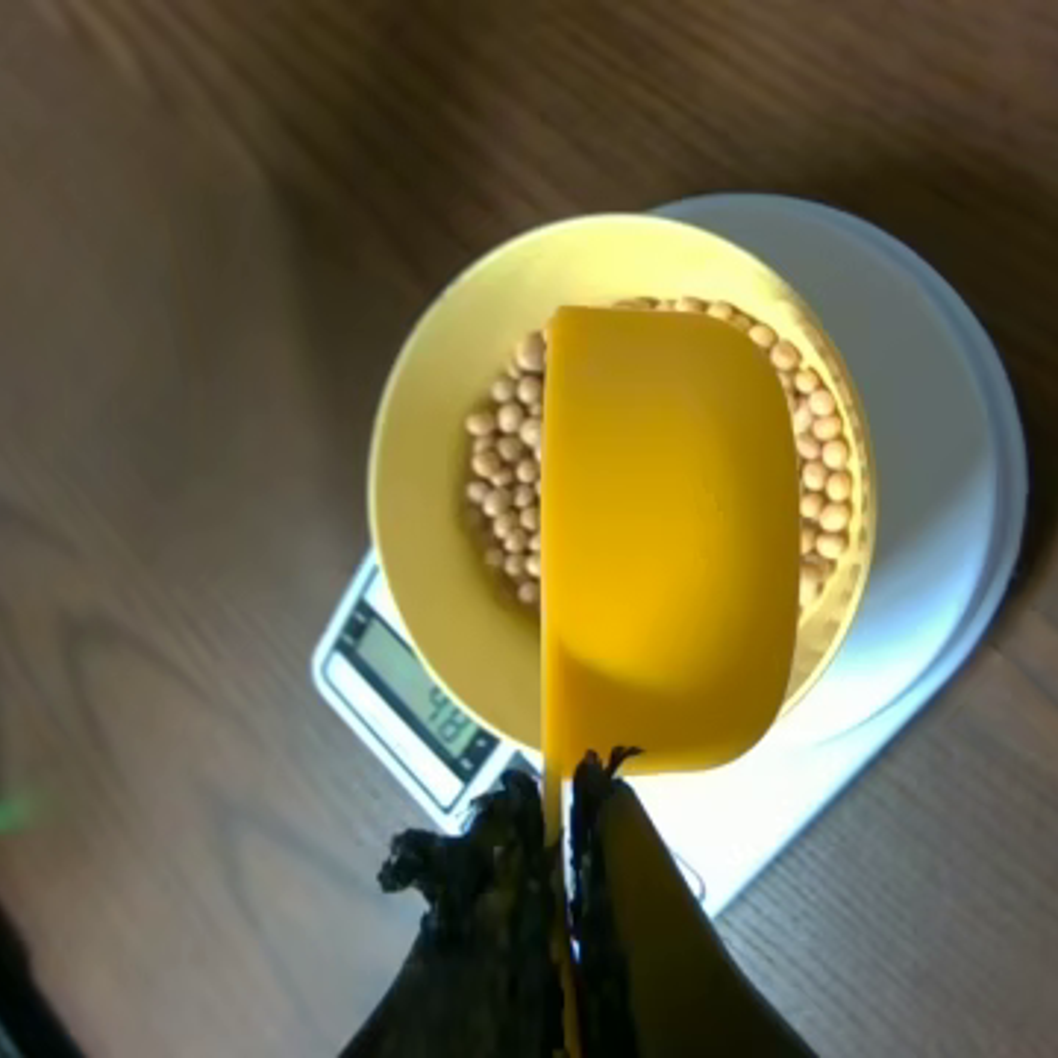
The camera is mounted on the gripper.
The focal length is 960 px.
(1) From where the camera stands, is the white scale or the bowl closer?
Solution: the bowl
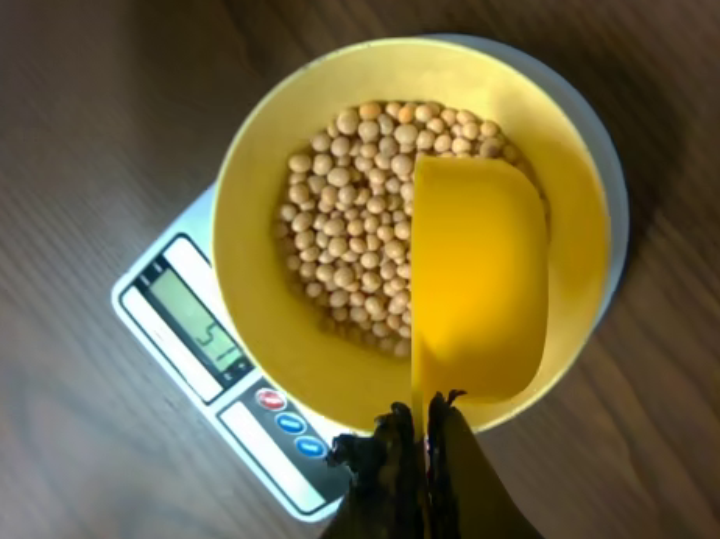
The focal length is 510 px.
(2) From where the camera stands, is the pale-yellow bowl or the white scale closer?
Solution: the pale-yellow bowl
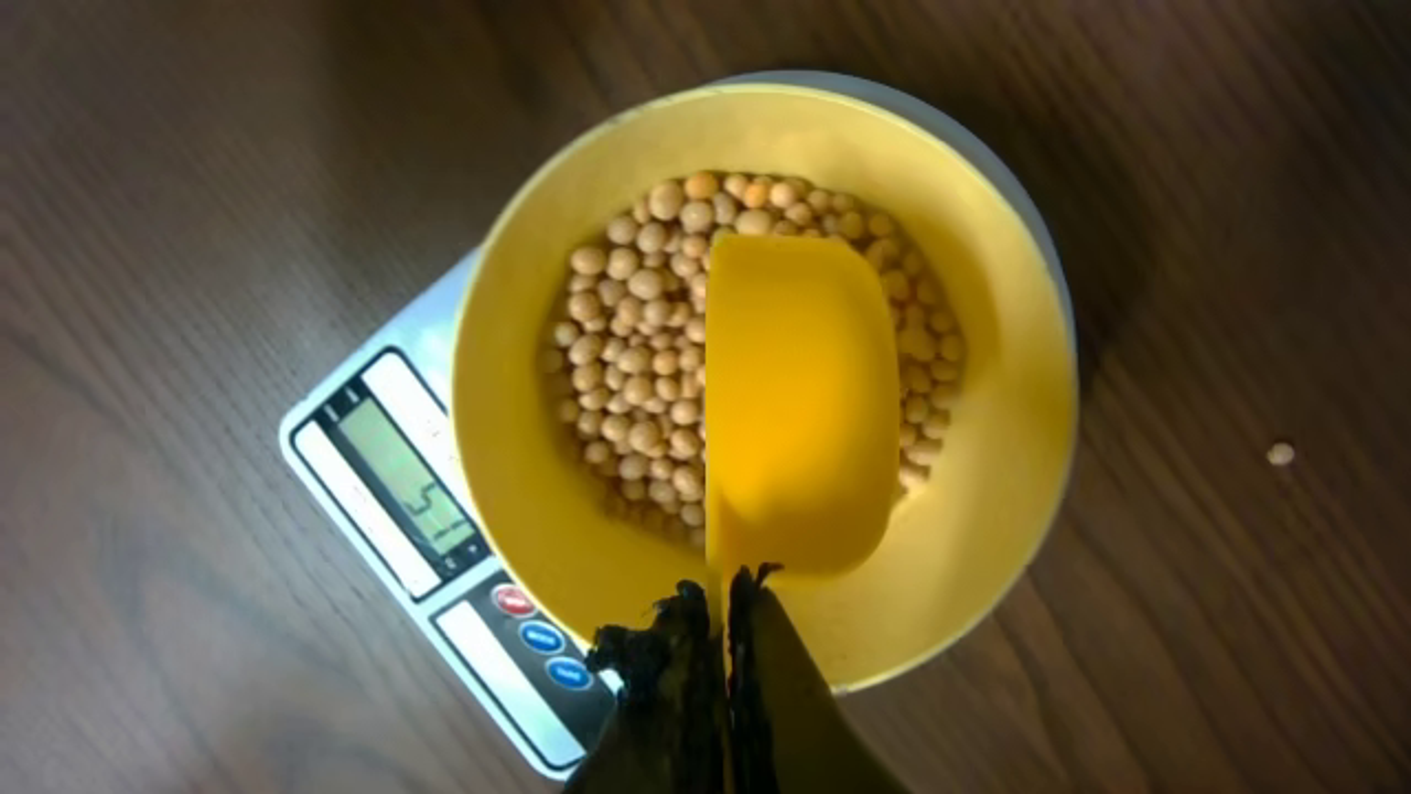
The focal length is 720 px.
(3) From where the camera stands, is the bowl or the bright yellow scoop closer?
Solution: the bright yellow scoop
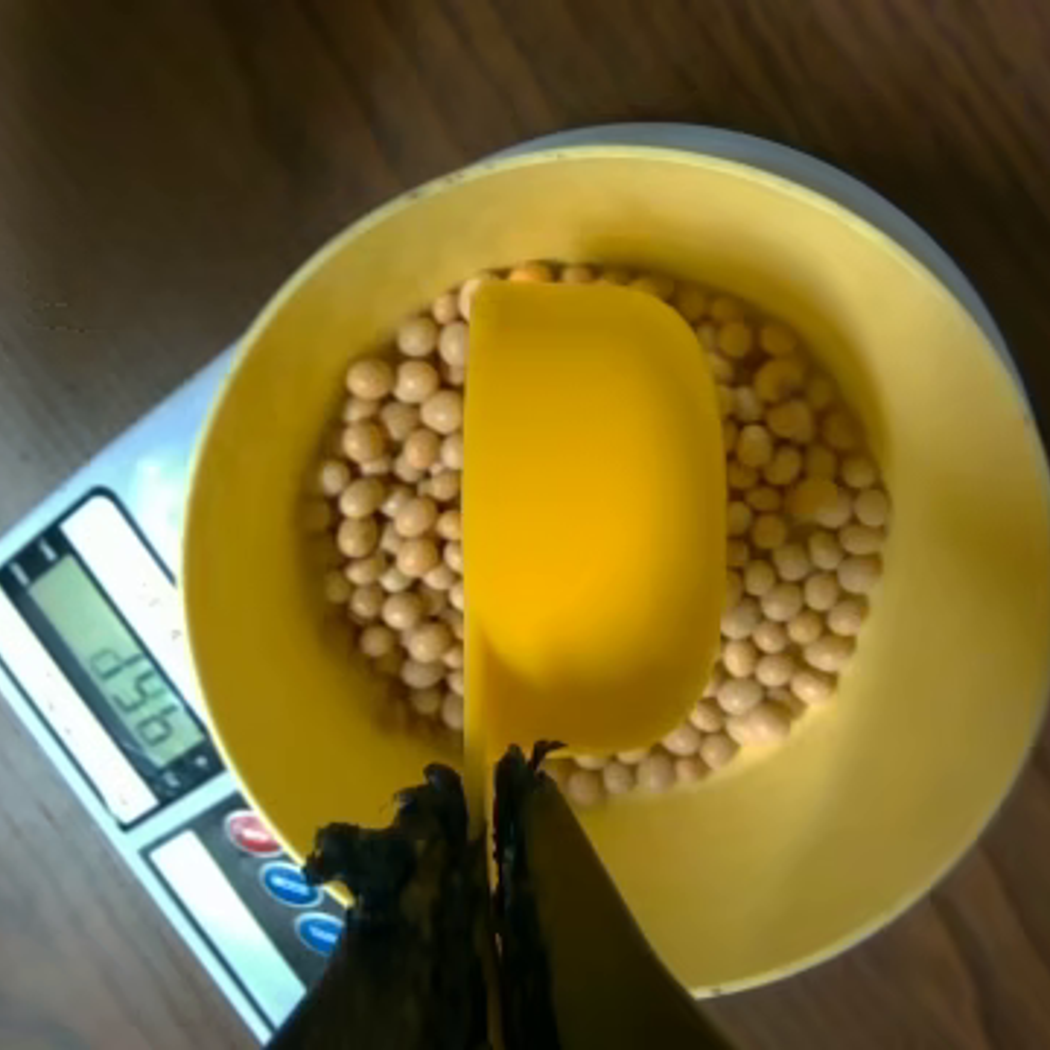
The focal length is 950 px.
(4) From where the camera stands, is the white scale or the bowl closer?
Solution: the bowl
